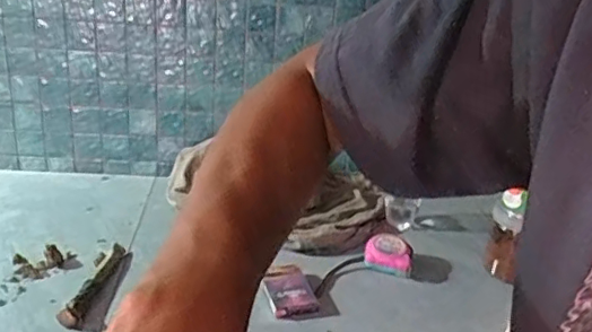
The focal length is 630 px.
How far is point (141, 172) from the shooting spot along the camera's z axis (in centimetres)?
119.3

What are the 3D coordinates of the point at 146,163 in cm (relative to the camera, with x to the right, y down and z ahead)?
(-28.0, -0.5, 118.6)

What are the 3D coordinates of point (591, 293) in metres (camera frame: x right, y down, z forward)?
(0.135, 0.058, 0.290)

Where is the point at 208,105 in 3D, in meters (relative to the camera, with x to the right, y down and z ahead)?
(-0.159, -0.110, 1.150)

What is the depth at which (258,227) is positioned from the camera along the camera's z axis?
33.6 cm

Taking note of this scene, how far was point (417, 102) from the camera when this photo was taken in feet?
1.169

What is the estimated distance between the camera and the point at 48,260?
2.923 ft

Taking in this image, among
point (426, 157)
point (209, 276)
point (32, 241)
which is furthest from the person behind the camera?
point (32, 241)

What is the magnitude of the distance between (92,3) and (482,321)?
81.0 cm

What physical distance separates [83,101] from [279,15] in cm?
38.2

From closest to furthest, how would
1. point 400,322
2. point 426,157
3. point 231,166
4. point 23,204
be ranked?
point 231,166, point 426,157, point 400,322, point 23,204

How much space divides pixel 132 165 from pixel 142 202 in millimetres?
123

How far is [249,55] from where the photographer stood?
3.727ft

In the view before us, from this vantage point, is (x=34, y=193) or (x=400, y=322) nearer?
(x=400, y=322)

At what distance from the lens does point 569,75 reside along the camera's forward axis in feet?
0.939

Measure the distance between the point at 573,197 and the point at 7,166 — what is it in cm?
110.1

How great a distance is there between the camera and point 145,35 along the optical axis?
1.112m

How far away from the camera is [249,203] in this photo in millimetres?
337

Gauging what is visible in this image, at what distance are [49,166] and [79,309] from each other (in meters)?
0.479

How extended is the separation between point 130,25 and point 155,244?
1.277 ft

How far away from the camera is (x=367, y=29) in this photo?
0.389m

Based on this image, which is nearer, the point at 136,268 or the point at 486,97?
the point at 486,97

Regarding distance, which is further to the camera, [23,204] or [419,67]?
[23,204]
